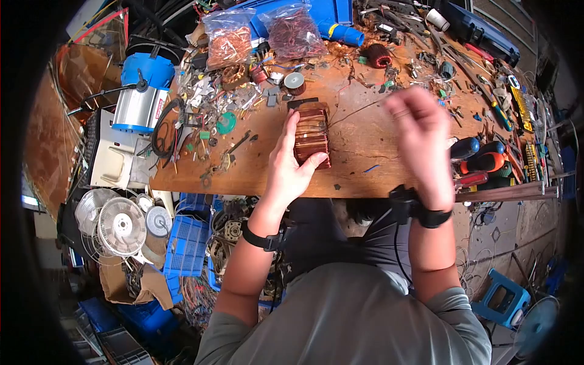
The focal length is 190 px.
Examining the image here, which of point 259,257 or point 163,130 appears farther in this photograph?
point 163,130

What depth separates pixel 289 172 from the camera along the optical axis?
0.297m

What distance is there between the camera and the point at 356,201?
3.321 ft

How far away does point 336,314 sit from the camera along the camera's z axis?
0.751 feet

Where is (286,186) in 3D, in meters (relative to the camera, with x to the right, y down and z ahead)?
(-0.032, 0.008, 0.299)

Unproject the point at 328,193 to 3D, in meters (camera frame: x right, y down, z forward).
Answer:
(0.050, 0.027, 0.425)

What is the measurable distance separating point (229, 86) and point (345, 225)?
947 mm

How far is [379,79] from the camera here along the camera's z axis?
16.35 inches

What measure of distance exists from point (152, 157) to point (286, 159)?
639mm

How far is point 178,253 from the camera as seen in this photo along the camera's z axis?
0.888 metres

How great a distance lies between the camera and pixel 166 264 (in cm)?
79.4

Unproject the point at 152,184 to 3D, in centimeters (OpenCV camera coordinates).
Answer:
(-60.7, 1.1, 55.2)

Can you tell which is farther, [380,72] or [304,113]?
[380,72]

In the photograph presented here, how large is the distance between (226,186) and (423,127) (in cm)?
47.5

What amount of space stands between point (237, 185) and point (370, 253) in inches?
16.59

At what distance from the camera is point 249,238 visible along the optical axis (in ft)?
1.060

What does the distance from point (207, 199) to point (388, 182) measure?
45.60 inches

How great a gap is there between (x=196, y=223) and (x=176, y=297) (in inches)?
33.31

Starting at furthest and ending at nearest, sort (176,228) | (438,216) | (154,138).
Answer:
(176,228) > (154,138) > (438,216)

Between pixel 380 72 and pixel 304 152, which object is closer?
pixel 304 152

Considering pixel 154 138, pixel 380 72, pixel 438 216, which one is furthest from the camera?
pixel 154 138

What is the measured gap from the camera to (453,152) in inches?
10.39

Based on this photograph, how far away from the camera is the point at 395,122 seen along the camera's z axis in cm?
19.3
